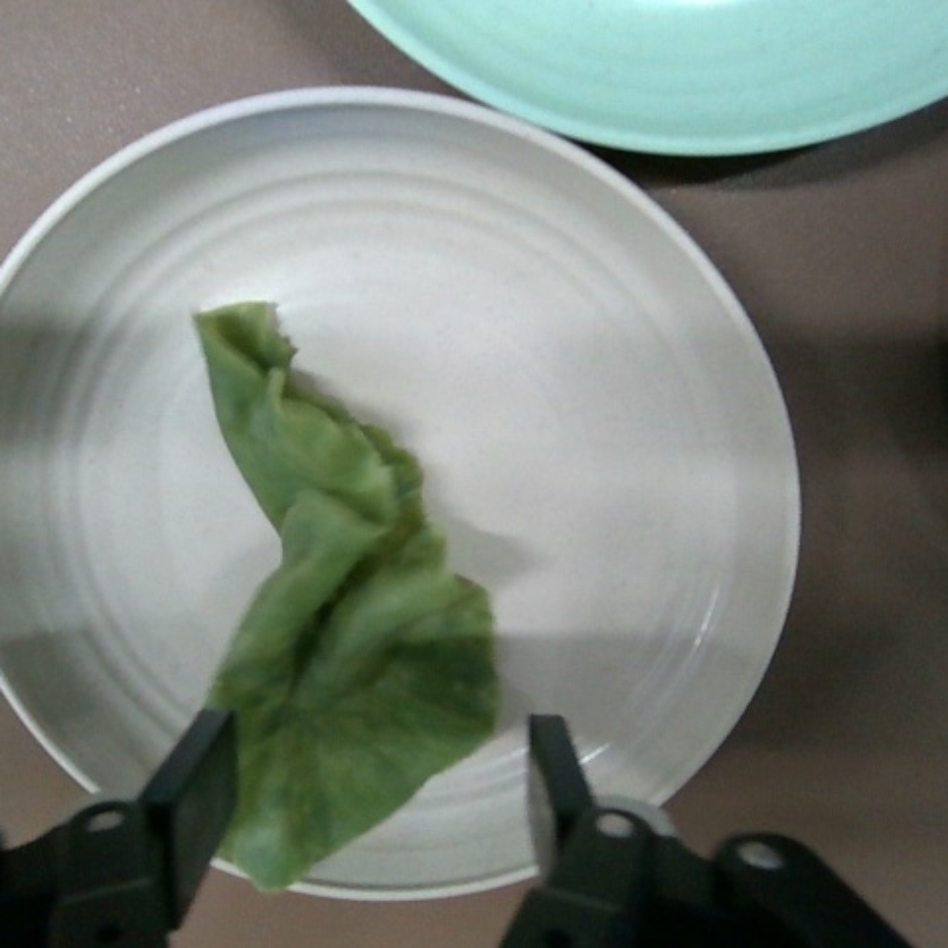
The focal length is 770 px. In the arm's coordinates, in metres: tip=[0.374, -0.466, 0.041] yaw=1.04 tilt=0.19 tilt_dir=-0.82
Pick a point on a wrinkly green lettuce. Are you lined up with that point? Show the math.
Wrinkly green lettuce: pixel (354, 676)
Spot straight below the gripper: (392, 709)
Offset right in the picture ≈ -0.008 m
Offset up in the picture ≈ 0.010 m
Picture right, in the arm's axes = (cos(yaw), sin(yaw)) = (cos(1.04), sin(1.04)) = (0.506, 0.862)
Picture up, in the arm's axes = (-sin(yaw), cos(yaw)) = (-0.862, 0.506)
Move = offset right × picture right + offset up × picture up = -0.008 × (0.506, 0.862) + 0.010 × (-0.862, 0.506) = (-0.013, -0.002) m
New position = tip + move = (0.374, -0.466) + (-0.013, -0.002) = (0.361, -0.468) m
Distance to move = √((-0.013)² + (-0.002)²) = 0.013 m
Lined up (within 0.02 m)? 0.013 < 0.02, so yes
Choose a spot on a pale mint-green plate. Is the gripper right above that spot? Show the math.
Pale mint-green plate: pixel (670, 78)
Spot straight below the gripper: (392, 709)
Offset right in the picture ≈ 0.061 m
Offset up in the picture ≈ 0.139 m
Picture right, in the arm's axes = (cos(yaw), sin(yaw)) = (cos(1.04), sin(1.04)) = (0.506, 0.862)
Picture up, in the arm's axes = (-sin(yaw), cos(yaw)) = (-0.862, 0.506)
Move = offset right × picture right + offset up × picture up = 0.061 × (0.506, 0.862) + 0.139 × (-0.862, 0.506) = (-0.089, 0.123) m
New position = tip + move = (0.374, -0.466) + (-0.089, 0.123) = (0.285, -0.343) m
Distance to move = √((-0.089)² + 0.123²) = 0.152 m
Lined up (within 0.02 m)? 0.152 ≥ 0.02, so no
